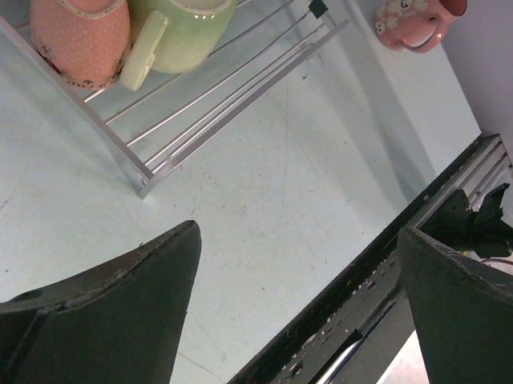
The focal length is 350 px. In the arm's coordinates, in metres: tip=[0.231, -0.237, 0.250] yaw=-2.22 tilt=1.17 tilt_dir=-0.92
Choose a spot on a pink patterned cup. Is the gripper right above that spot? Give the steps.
Pink patterned cup: at (78, 27)
Where the gripper would land: (169, 252)
Offset right in the picture ≈ -0.096 m
Offset up in the picture ≈ 0.142 m
Picture right, in the arm's axes = (cos(yaw), sin(yaw)) = (cos(-2.22), sin(-2.22)) = (-0.605, -0.797)
Picture up, in the arm's axes = (-sin(yaw), cos(yaw)) = (0.797, -0.605)
Move = offset right · picture right + offset up · picture up = -0.096 · (-0.605, -0.797) + 0.142 · (0.797, -0.605) = (0.171, -0.009) m
New position = tip + move = (0.231, -0.237) + (0.171, -0.009) = (0.402, -0.246) m
Length of the move = √(0.171² + (-0.009)²) = 0.171 m
Lined up (within 0.02 m)? 0.171 ≥ 0.02, so no
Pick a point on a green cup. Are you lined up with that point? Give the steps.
Green cup: at (177, 26)
Where the gripper would land: (169, 252)
Offset right in the picture ≈ -0.034 m (as if seen from straight overhead; perspective puts the point's pixel right of the landing spot)
Offset up in the picture ≈ 0.170 m
Picture right, in the arm's axes = (cos(yaw), sin(yaw)) = (cos(-2.22), sin(-2.22)) = (-0.605, -0.797)
Picture up, in the arm's axes = (-sin(yaw), cos(yaw)) = (0.797, -0.605)
Move = offset right · picture right + offset up · picture up = -0.034 · (-0.605, -0.797) + 0.170 · (0.797, -0.605) = (0.156, -0.076) m
New position = tip + move = (0.231, -0.237) + (0.156, -0.076) = (0.387, -0.313) m
Length of the move = √(0.156² + (-0.076)²) = 0.174 m
Lined up (within 0.02 m)? 0.174 ≥ 0.02, so no
